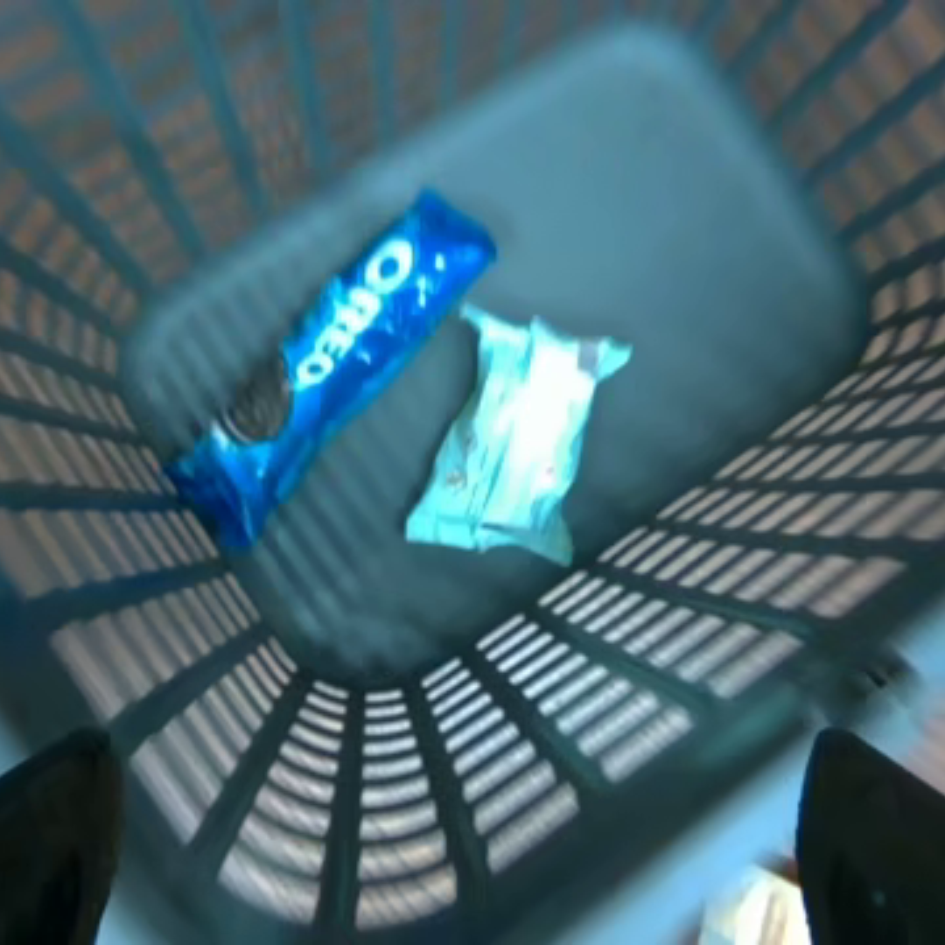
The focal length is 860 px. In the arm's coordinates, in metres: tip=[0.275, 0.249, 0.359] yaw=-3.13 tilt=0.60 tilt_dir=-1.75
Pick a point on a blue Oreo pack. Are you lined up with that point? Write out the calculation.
Blue Oreo pack: at (379, 311)
Going straight down, the gripper lands at: (360, 634)
Error right in the image ~ 0.006 m
Error up in the image ~ 0.152 m
Image right, in the arm's axes = (cos(yaw), sin(yaw)) = (cos(-3.13), sin(-3.13)) = (-1.000, -0.012)
Image up, in the arm's axes = (-sin(yaw), cos(yaw)) = (0.012, -1.000)
Move = error right * image right + error up * image up = 0.006 * (-1.000, -0.012) + 0.152 * (0.012, -1.000) = (-0.004, -0.152) m
New position = tip + move = (0.275, 0.249) + (-0.004, -0.152) = (0.271, 0.097) m
Distance to move = sqrt((-0.004)**2 + (-0.152)**2) = 0.152 m
Lined up (within 0.02 m)? 0.152 >= 0.02, so no
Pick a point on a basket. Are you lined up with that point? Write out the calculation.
Basket: at (904, 211)
Going straight down, the gripper lands at: (360, 634)
Error right in the image ~ 0.253 m
Error up in the image ~ 0.202 m
Image right, in the arm's axes = (cos(yaw), sin(yaw)) = (cos(-3.13), sin(-3.13)) = (-1.000, -0.012)
Image up, in the arm's axes = (-sin(yaw), cos(yaw)) = (0.012, -1.000)
Move = error right * image right + error up * image up = 0.253 * (-1.000, -0.012) + 0.202 * (0.012, -1.000) = (-0.251, -0.205) m
New position = tip + move = (0.275, 0.249) + (-0.251, -0.205) = (0.024, 0.044) m
Distance to move = sqrt((-0.251)**2 + (-0.205)**2) = 0.324 m
Lined up (within 0.02 m)? 0.324 >= 0.02, so no
